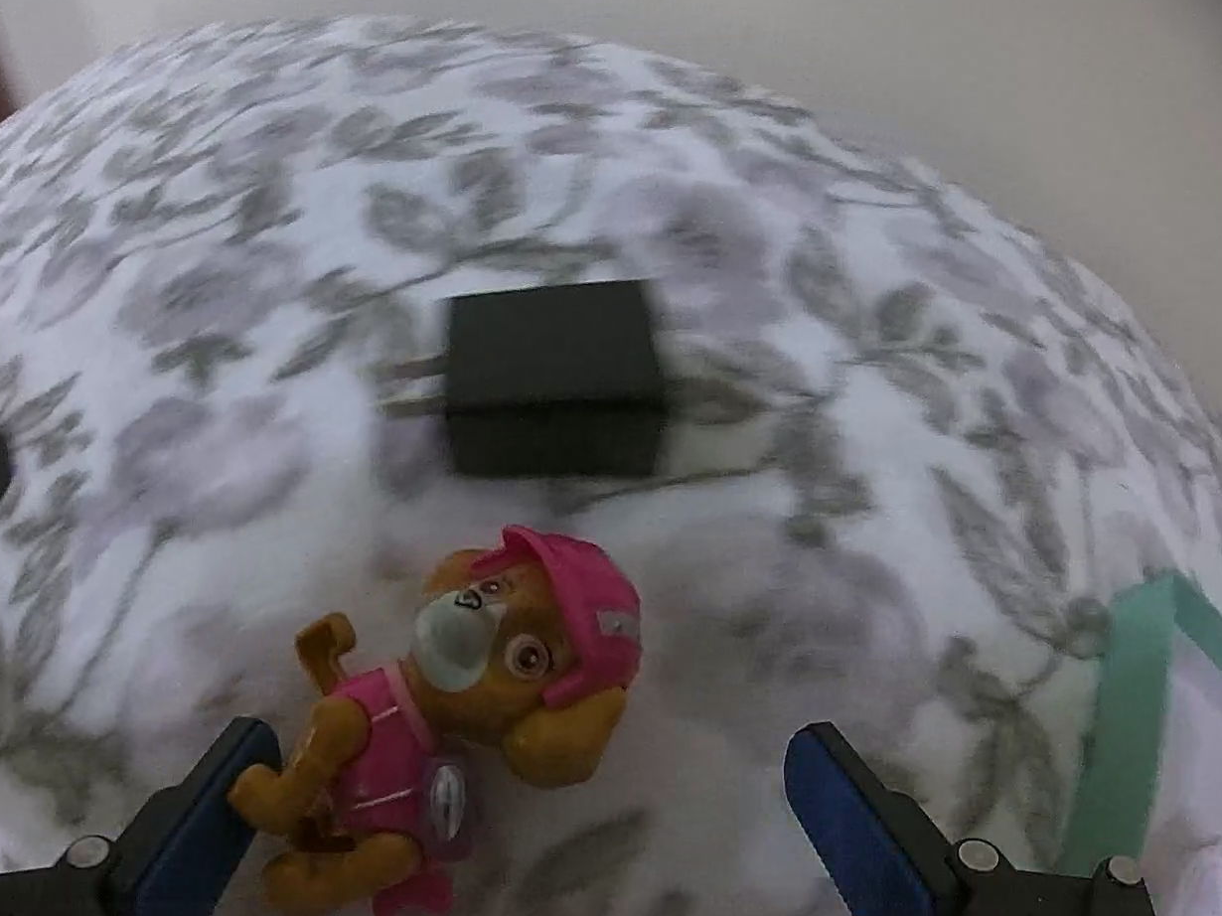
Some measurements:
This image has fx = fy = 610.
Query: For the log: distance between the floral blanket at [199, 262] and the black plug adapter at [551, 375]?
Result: 15.5 centimetres
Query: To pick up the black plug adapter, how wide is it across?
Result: 4.8 centimetres
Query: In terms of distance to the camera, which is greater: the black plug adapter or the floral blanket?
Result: The floral blanket
